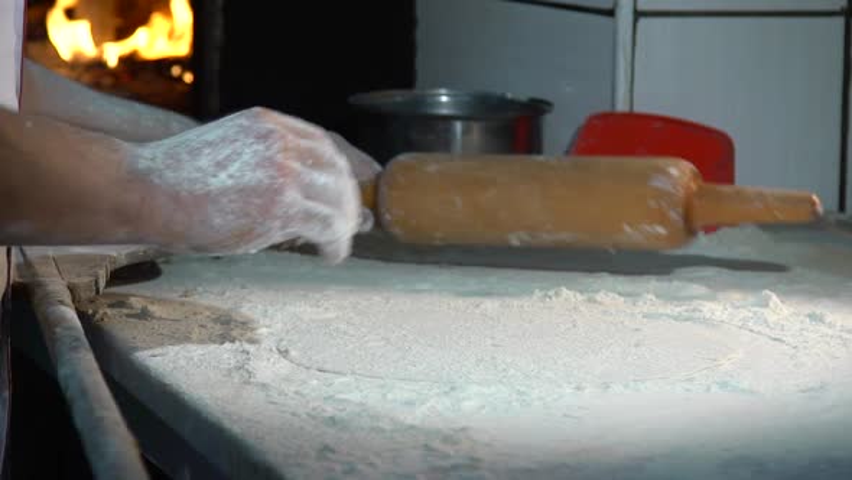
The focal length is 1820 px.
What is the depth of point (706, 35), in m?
2.170
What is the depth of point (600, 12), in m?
2.210
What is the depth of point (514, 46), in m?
2.395
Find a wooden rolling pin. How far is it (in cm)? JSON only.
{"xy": [566, 201], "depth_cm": 153.8}
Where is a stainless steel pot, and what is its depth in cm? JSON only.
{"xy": [446, 122], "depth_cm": 200.8}
